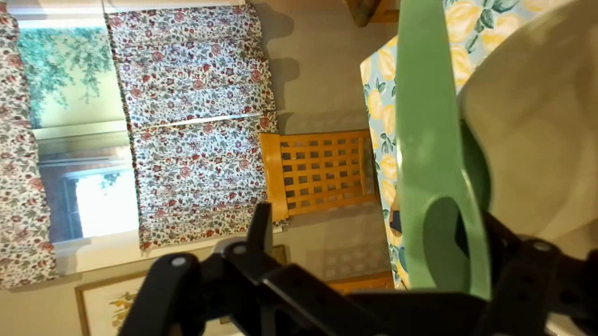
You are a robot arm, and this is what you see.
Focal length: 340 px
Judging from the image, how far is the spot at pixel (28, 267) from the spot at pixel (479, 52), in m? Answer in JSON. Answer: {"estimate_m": 1.73}
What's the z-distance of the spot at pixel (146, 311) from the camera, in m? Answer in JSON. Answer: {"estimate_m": 0.09}
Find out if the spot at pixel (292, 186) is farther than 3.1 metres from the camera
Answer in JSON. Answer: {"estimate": false}
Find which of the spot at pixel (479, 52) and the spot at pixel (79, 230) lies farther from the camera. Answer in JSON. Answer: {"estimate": "spot at pixel (79, 230)"}
